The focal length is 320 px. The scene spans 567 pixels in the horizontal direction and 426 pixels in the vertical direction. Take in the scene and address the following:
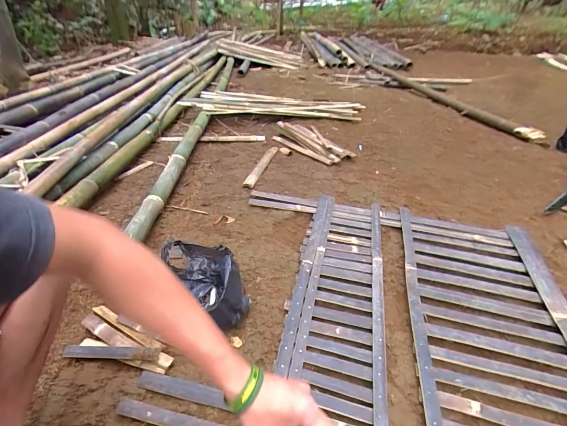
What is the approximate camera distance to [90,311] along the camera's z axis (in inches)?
28.67

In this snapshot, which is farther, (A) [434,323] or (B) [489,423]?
(A) [434,323]

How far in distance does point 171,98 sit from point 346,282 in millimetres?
1740

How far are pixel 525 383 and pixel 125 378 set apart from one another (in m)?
0.79

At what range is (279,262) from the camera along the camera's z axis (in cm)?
91.1

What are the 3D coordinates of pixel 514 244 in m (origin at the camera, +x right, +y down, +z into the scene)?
(0.682, 0.094, 1.018)

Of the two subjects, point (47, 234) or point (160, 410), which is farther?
point (160, 410)

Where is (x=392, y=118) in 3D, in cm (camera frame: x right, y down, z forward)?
(65.6, -57.8, 201.9)

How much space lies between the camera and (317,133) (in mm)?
1639

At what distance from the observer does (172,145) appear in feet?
4.99

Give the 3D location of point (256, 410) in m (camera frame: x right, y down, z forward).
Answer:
(-0.032, 0.222, 0.359)

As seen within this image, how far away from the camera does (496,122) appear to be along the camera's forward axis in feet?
6.56

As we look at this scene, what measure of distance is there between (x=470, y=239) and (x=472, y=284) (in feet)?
0.65

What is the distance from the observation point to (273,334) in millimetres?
714

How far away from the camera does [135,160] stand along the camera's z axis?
1.41m

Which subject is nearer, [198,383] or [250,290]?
[198,383]

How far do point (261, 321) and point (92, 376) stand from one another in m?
0.36

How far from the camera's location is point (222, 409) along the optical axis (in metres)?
0.57

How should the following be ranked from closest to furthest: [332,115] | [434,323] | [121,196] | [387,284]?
[434,323]
[387,284]
[121,196]
[332,115]

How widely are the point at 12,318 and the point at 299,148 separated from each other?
1.33 meters

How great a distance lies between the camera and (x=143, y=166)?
1381mm

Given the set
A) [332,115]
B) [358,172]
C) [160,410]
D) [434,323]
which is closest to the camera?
[160,410]

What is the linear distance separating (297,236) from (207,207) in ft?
1.16
